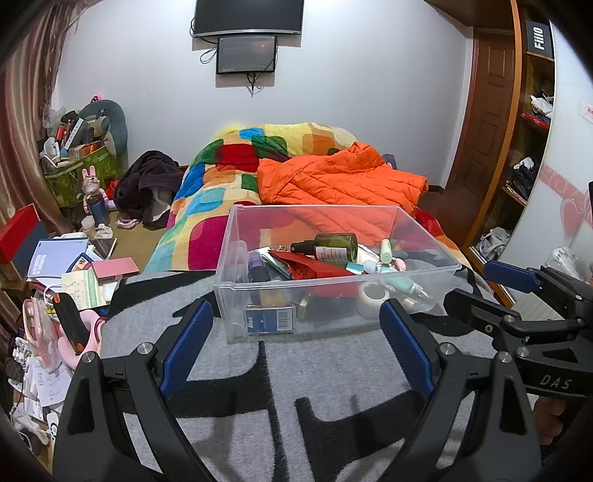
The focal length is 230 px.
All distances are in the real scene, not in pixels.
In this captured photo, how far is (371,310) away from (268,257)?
0.153m

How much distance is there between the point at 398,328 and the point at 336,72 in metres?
1.808

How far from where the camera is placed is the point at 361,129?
166.8cm

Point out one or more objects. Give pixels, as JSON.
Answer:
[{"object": "clear rectangular plastic bin", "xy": [229, 260]}]

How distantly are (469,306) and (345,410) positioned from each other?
12.7cm

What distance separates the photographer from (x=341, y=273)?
231 millimetres

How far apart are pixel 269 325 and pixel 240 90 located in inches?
64.41

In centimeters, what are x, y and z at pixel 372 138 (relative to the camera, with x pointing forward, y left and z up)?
(173.2, -64.5, 86.0)

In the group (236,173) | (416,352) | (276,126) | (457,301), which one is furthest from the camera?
(276,126)

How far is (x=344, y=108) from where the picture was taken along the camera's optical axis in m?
1.534

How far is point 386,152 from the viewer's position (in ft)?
6.012

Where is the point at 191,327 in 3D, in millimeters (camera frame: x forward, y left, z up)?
(85, 45, -38)

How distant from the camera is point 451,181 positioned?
1.985 metres

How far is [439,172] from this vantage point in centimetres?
206.3

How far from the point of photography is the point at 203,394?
0.149 metres

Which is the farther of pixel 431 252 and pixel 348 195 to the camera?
pixel 348 195

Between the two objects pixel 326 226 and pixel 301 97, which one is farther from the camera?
pixel 301 97

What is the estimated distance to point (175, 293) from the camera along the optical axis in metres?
0.243
